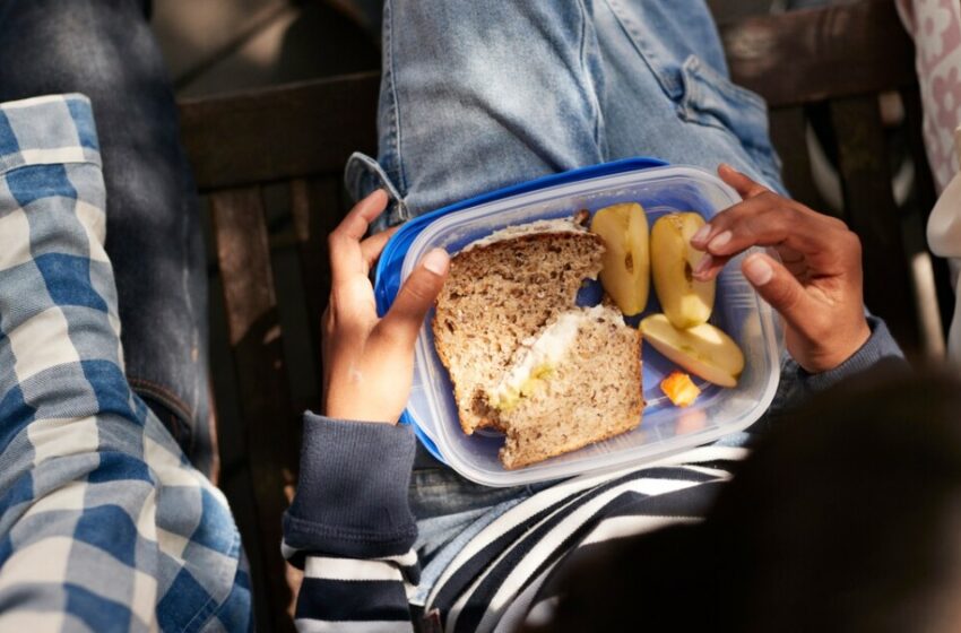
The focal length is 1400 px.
Q1. Does the sandwich located at (527, 322) stretch wider than 290 millimeters?
A1. no

Q2. In the real world, how wide is the striped sleeve cuff located at (353, 490)?
A2. 66 millimeters

Q3. wondering how long the whole grain bread located at (507, 304) is
A3. 118 millimeters

Q4. Find the true width of the plastic lunch container located at (657, 409).
A4. 209 millimeters

Q5. Depth estimate for the plastic lunch container located at (657, 409), please.
A5. 756 millimeters

